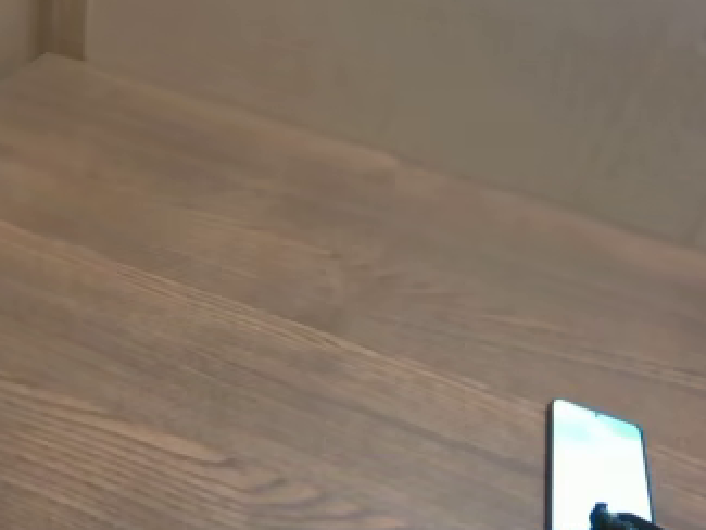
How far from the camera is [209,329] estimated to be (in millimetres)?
584

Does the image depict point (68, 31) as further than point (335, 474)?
Yes

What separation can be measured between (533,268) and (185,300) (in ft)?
1.263

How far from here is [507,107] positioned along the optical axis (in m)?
0.871

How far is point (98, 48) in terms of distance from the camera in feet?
3.006

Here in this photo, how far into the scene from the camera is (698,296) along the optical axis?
82.4 cm

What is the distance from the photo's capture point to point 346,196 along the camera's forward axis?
814 millimetres

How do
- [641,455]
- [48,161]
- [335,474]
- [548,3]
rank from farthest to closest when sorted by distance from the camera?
[548,3] > [48,161] > [641,455] > [335,474]

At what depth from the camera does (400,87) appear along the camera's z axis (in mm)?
880

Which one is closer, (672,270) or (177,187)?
(177,187)

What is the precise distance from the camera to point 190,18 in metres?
0.875

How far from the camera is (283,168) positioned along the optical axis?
831mm

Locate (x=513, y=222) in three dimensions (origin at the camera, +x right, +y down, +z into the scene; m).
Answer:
(0.183, -0.049, 0.860)

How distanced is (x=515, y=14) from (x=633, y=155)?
8.60 inches

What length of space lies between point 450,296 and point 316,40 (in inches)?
14.54

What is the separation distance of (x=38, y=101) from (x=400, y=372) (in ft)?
1.826

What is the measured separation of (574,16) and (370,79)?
0.233 metres

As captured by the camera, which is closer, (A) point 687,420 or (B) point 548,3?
(A) point 687,420

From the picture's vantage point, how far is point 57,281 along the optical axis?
0.582m

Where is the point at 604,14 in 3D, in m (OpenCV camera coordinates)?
(0.264, -0.267, 0.802)

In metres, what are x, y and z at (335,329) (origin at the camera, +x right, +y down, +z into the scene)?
(-0.018, 0.057, 0.626)

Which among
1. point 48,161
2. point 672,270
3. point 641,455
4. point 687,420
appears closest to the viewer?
point 641,455

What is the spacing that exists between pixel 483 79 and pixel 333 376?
448 millimetres
